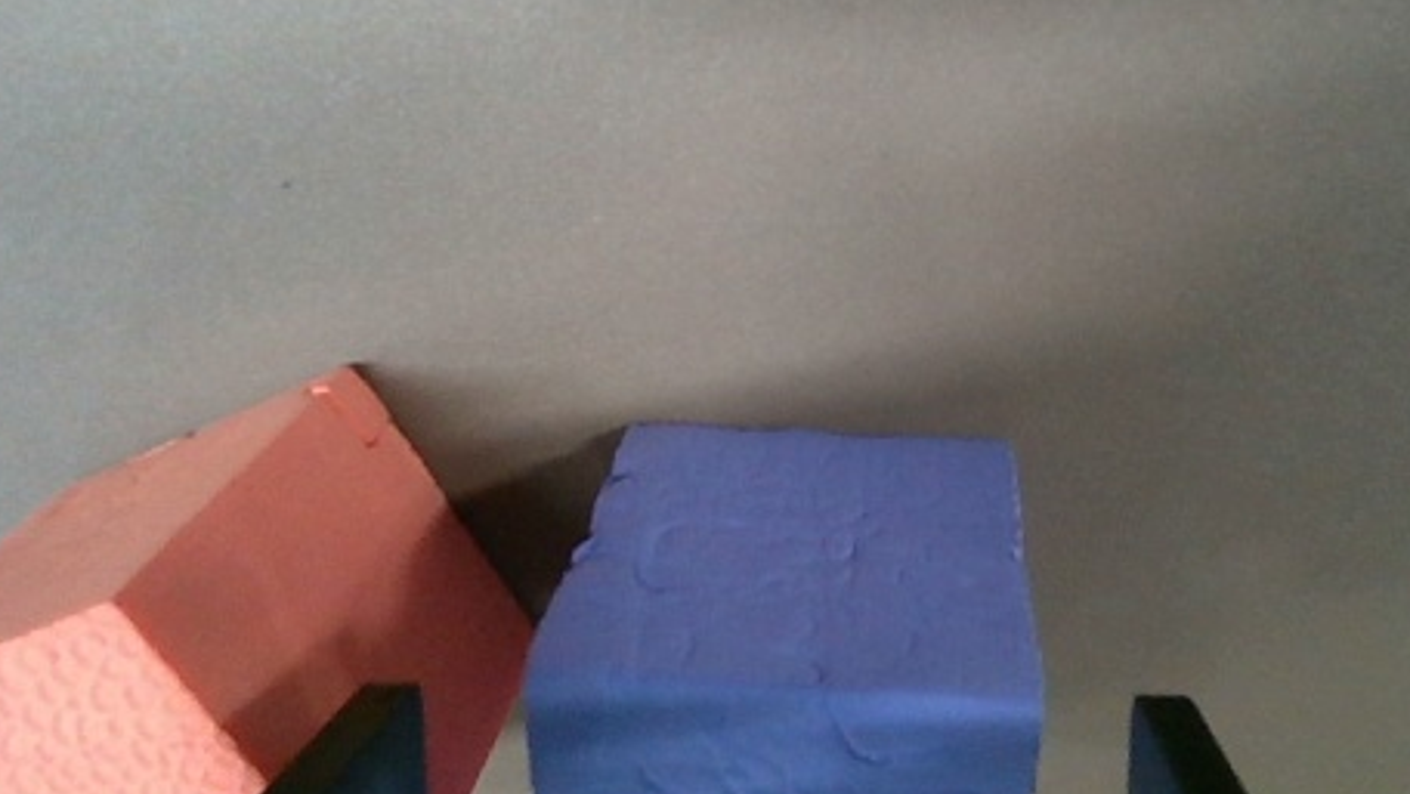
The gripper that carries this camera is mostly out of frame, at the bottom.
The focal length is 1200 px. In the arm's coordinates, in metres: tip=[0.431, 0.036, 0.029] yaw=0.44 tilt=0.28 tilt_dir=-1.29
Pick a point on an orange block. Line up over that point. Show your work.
Orange block: pixel (134, 662)
Going straight down, the gripper lands at: (778, 756)
Offset right in the image: about -0.068 m
Offset up in the image: about 0.033 m
Image right, in the arm's axes = (cos(yaw), sin(yaw)) = (cos(0.44), sin(0.44)) = (0.905, 0.426)
Image up, in the arm's axes = (-sin(yaw), cos(yaw)) = (-0.426, 0.905)
Move = offset right * image right + offset up * image up = -0.068 * (0.905, 0.426) + 0.033 * (-0.426, 0.905) = (-0.076, 0.001) m
New position = tip + move = (0.431, 0.036) + (-0.076, 0.001) = (0.355, 0.037) m
Distance to move = sqrt((-0.076)^2 + 0.001^2) = 0.076 m
Lined up before moving (within 0.02 m)? 0.076 >= 0.02, so no
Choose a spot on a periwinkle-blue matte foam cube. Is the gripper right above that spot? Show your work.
Periwinkle-blue matte foam cube: pixel (786, 678)
Going straight down, the gripper lands at: (778, 756)
Offset right in the image: about 0.004 m
Offset up in the image: about 0.027 m
Image right, in the arm's axes = (cos(yaw), sin(yaw)) = (cos(0.44), sin(0.44)) = (0.905, 0.426)
Image up, in the arm's axes = (-sin(yaw), cos(yaw)) = (-0.426, 0.905)
Move = offset right * image right + offset up * image up = 0.004 * (0.905, 0.426) + 0.027 * (-0.426, 0.905) = (-0.008, 0.026) m
New position = tip + move = (0.431, 0.036) + (-0.008, 0.026) = (0.423, 0.062) m
Distance to move = sqrt((-0.008)^2 + 0.026^2) = 0.027 m
Lined up (within 0.02 m)? 0.027 >= 0.02, so no
